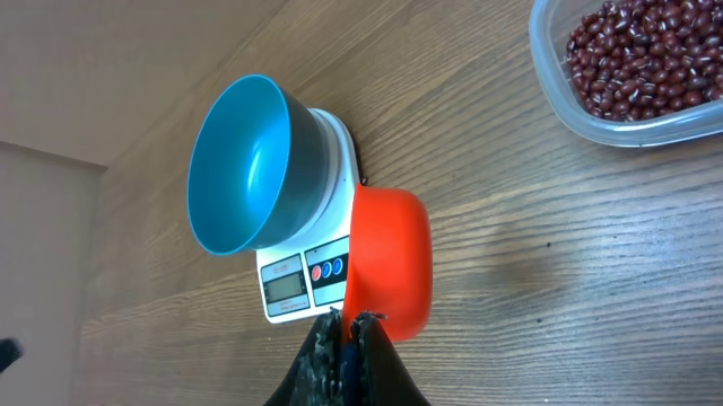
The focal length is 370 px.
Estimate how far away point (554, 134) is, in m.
0.260
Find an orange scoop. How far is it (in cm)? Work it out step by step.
Pixel: (390, 244)
Edges: (349, 262), (430, 270)
Span in the image = √((430 − 349)² + (270 − 262)²) = 81 px
Physical span ≈ 2.8 cm
Depth = focal length × physical span ÷ span in the image = 370 × 2.8 ÷ 81 = 12.8 cm
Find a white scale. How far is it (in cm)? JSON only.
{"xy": [302, 265], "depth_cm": 37.2}
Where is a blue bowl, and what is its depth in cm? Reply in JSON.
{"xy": [260, 158], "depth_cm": 40.9}
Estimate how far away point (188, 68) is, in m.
0.636
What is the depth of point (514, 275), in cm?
26.0
